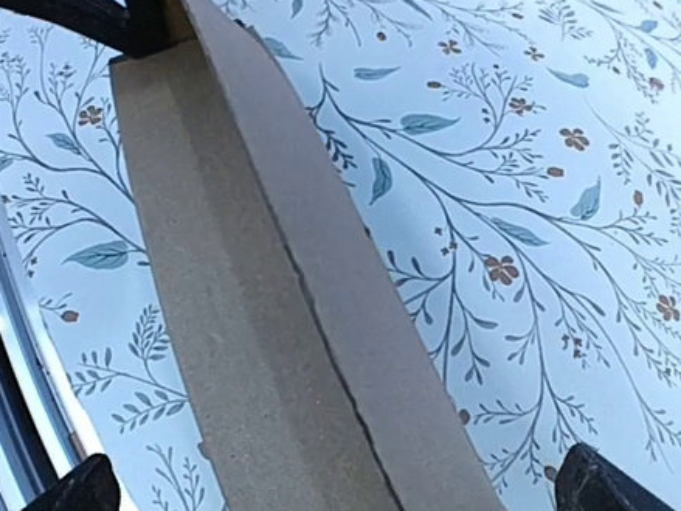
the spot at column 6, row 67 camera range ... 0.291 metres
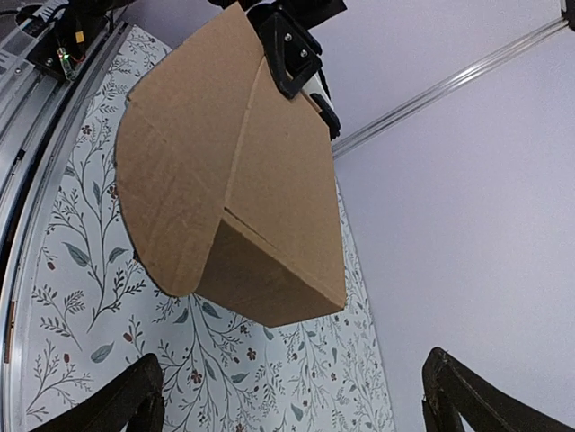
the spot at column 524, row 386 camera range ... 0.438 metres
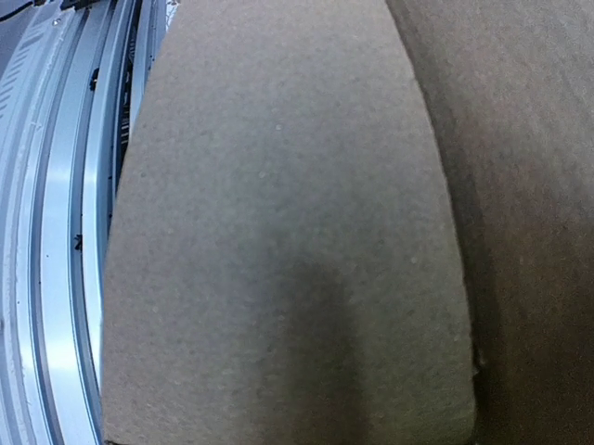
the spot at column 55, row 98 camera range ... 0.169 metres
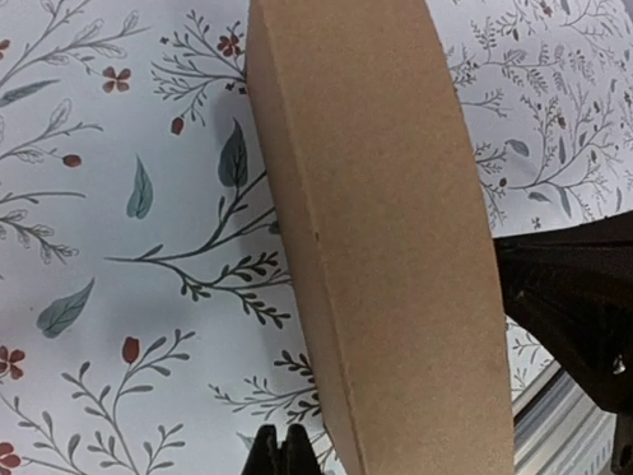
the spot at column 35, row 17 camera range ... 0.154 metres
